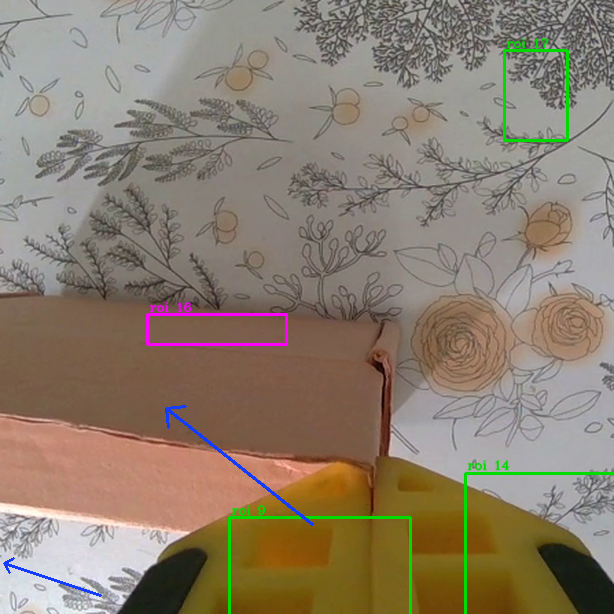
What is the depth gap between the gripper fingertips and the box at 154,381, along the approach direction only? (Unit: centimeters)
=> 3.2 cm
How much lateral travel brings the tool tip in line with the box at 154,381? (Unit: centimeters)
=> left by 4.9 cm
